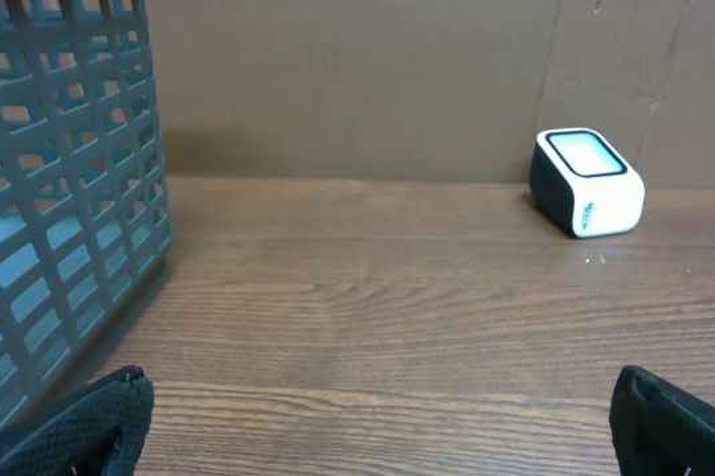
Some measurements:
How far ahead of your fingertips is the grey plastic basket, counting only the way the gripper faces? I need it in m.
0.156 m.
